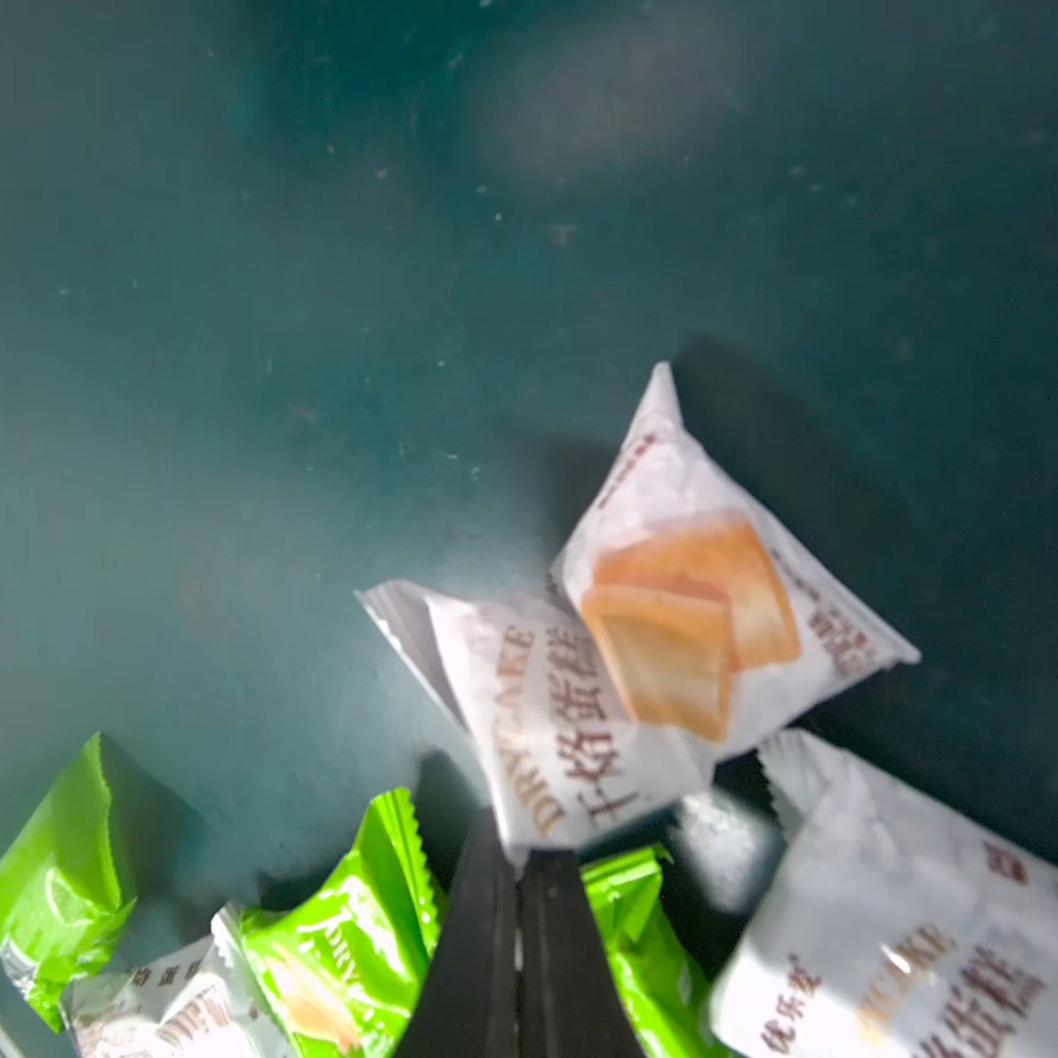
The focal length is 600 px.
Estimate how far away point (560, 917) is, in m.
0.07
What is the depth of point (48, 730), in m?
0.22
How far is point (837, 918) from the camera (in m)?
0.09
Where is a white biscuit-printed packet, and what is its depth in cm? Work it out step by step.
Position in the image: (727, 624)
Edge pixels: (610, 668), (778, 521)
Size in the image = √((778 - 610)² + (668 - 521)²) = 223 px
True size ≈ 3.4 cm
Depth = focal length · true size / size in the image = 600 · 3.4 / 223 = 9.1 cm
